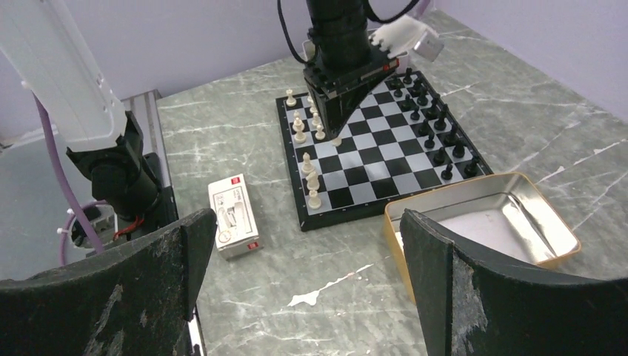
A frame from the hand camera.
(1) I need to line up with the board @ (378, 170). How far sideways, in millimetres?
Solution: 90 mm right
(2) What's the along-axis gap between the gripper tips and the shallow metal tin @ (491, 208), in millimetres?
Solution: 165 mm
(3) In which lateral direction, left or right, does the shallow metal tin @ (491, 208) sit relative to the gripper?
Solution: right
(4) Forward distance along the approach axis, fingertips to the board, in millimetres?
Solution: 230 mm
